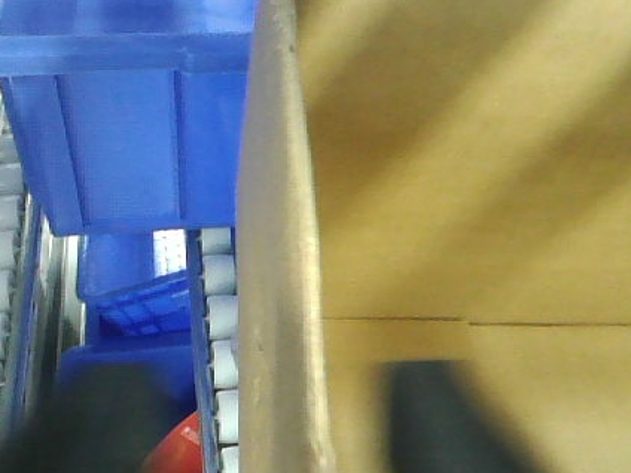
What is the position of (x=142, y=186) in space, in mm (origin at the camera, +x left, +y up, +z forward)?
(118, 34, 491)

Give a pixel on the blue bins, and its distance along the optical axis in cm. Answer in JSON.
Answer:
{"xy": [112, 51], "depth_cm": 39.5}

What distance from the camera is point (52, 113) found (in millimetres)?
430

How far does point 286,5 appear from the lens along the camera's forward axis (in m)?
0.213

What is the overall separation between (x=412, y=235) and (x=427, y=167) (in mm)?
52

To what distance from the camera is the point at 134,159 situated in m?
0.473

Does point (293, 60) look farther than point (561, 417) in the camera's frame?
No

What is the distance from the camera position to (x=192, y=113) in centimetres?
44.6

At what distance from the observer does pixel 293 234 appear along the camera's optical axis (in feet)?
0.501

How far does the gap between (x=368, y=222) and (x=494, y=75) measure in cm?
9.9

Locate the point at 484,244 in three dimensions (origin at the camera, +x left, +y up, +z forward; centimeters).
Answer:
(-8.5, -0.4, 38.2)

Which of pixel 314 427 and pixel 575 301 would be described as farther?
pixel 575 301

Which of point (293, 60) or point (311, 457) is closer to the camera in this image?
point (311, 457)

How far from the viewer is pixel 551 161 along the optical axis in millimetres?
334

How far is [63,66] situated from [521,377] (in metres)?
0.309

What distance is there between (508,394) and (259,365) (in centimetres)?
26.0

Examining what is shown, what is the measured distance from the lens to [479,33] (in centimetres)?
27.2

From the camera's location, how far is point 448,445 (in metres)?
0.096
